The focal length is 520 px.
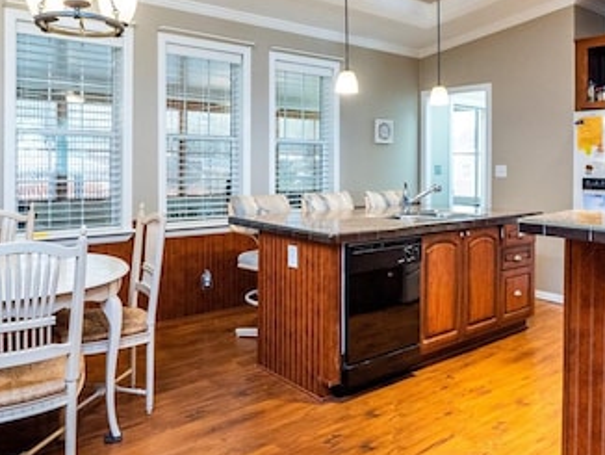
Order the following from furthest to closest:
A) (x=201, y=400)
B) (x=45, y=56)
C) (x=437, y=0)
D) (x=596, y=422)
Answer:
1. (x=437, y=0)
2. (x=45, y=56)
3. (x=201, y=400)
4. (x=596, y=422)

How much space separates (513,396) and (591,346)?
46.3 inches

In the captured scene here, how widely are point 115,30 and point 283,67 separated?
287 centimetres

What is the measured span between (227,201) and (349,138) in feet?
5.13

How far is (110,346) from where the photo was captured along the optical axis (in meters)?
2.51

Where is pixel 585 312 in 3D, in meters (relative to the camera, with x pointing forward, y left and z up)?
(1.98, -1.06, -0.31)

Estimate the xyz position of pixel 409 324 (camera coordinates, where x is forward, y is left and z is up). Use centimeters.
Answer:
(321, -64, -56)

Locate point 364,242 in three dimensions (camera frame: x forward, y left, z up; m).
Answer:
(2.86, -0.34, -0.07)

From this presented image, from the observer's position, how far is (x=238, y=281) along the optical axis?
483 centimetres

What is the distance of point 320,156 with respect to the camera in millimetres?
5344

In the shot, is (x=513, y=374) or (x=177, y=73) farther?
(x=177, y=73)

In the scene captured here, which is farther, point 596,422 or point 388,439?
point 388,439

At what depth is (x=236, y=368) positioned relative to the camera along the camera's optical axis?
3.43 m

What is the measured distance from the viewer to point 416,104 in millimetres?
6043

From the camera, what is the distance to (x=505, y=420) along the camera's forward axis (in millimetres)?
2778

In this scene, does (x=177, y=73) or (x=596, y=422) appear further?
(x=177, y=73)

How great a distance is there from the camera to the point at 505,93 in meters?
5.22

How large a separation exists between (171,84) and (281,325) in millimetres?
2272

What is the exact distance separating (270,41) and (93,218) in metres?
2.22

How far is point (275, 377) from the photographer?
3297 millimetres

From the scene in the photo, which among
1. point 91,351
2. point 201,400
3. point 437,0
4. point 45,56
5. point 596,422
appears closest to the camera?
point 596,422

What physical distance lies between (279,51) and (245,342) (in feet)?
8.75

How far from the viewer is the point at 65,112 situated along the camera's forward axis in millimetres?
3827
